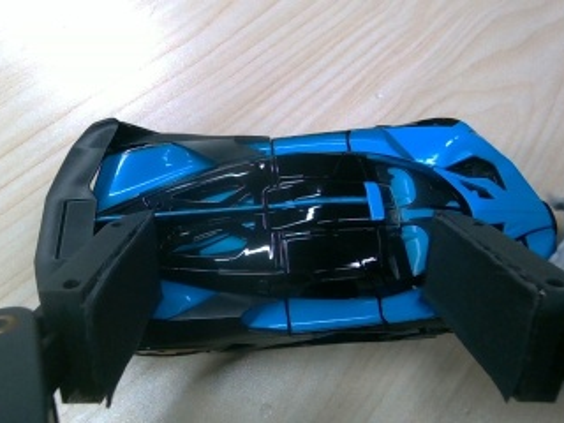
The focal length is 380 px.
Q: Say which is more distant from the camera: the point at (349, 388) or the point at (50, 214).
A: the point at (349, 388)
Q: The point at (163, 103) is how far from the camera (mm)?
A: approx. 162 mm
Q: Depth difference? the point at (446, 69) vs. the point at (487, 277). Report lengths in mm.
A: approx. 100 mm
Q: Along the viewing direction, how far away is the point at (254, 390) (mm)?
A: approx. 114 mm
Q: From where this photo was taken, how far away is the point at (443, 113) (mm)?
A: approx. 165 mm
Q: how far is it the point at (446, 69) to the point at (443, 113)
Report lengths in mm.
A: approx. 26 mm
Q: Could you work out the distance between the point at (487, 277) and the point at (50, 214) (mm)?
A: approx. 96 mm
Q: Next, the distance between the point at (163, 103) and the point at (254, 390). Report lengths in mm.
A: approx. 119 mm
